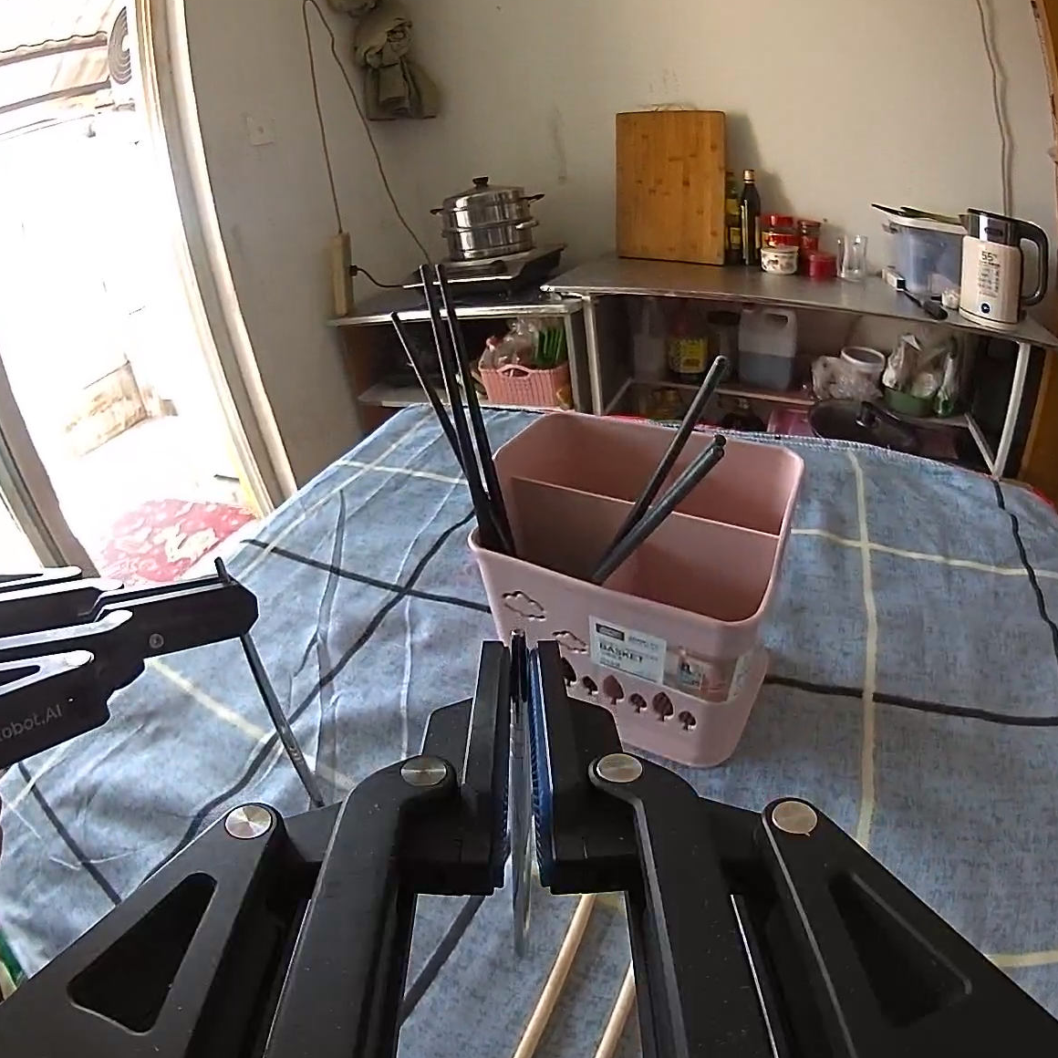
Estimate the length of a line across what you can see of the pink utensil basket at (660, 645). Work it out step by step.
Physical span ≈ 14.2 cm
Opposite edges: (476, 558), (765, 611)
Apparent span = √((765 - 476)² + (611 - 558)²) = 294 px
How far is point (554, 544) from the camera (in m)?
0.301
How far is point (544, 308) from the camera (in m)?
1.185
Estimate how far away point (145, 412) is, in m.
3.428
